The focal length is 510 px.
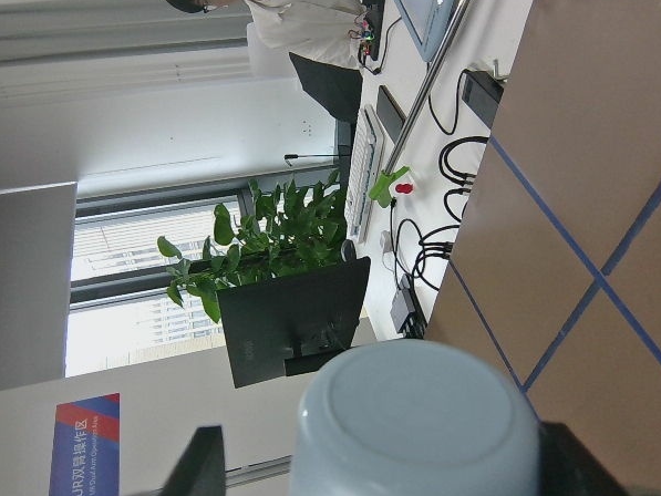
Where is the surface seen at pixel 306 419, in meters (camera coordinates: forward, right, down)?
(0.156, -0.007, 0.052)

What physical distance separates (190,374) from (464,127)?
2254 millimetres

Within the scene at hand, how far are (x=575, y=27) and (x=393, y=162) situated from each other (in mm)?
535

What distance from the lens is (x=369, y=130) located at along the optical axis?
1.258 m

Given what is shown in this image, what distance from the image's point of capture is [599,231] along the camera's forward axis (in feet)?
1.625

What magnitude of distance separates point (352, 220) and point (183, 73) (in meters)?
2.426

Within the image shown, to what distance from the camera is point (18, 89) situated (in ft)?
10.656

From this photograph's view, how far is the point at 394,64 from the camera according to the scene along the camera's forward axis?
109.9 centimetres

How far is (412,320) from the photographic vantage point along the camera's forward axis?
47.11 inches

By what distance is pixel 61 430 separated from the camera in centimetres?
248.1

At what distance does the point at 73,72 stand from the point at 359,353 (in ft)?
12.064

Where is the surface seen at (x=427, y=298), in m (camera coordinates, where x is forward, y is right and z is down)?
(1.117, 0.212, 0.110)

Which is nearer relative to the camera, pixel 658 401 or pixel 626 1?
pixel 626 1

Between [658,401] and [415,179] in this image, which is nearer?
[658,401]

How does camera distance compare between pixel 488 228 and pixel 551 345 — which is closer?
pixel 551 345

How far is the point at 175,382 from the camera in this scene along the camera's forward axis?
266.9 cm

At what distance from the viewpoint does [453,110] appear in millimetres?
884
